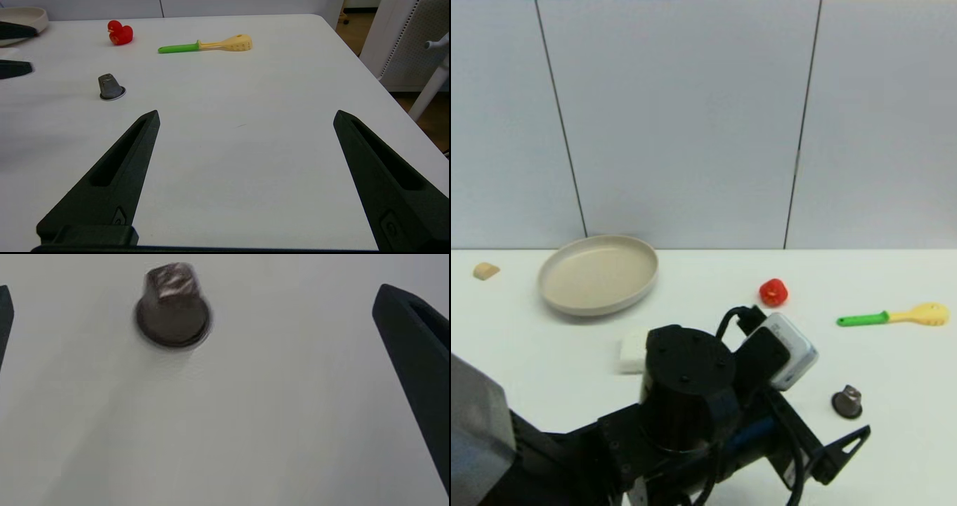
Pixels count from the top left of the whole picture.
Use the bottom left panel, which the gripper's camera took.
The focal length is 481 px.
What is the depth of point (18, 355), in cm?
21.4
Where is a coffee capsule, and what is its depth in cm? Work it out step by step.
Position in the image: (171, 305)
Edge pixels: (156, 267), (183, 348)
Apparent size = √((183 − 156)² + (348 − 267)²) = 85 px
Real size ≈ 3.8 cm
Distance from the camera = focal length × real size / apparent size = 481 × 3.8 / 85 = 21.5 cm
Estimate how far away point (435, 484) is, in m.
0.174
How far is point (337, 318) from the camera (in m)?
0.219
